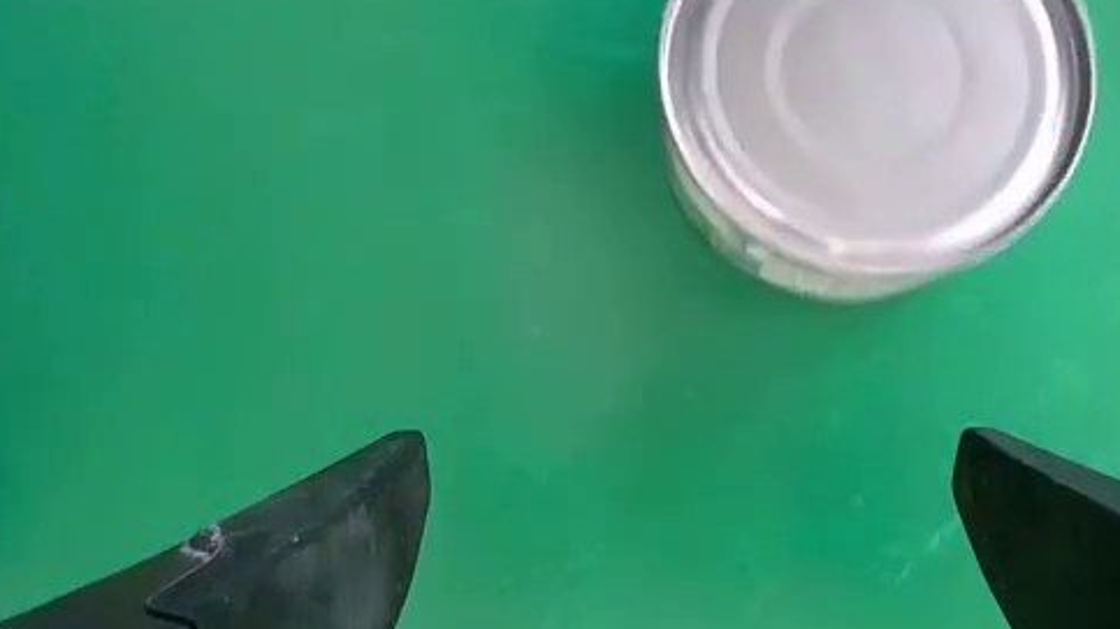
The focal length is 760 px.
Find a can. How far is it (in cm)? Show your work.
Position in the image: (875, 96)
Edge pixels: (664, 114), (1091, 114)
Apparent span = 1091 - 664 = 427 px
Physical span: about 8.4 cm
Depth = focal length * physical span / apparent span = 760 * 8.4 / 427 = 15.0 cm
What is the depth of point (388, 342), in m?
0.18
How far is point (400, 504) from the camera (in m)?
0.09
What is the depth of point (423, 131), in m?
0.19
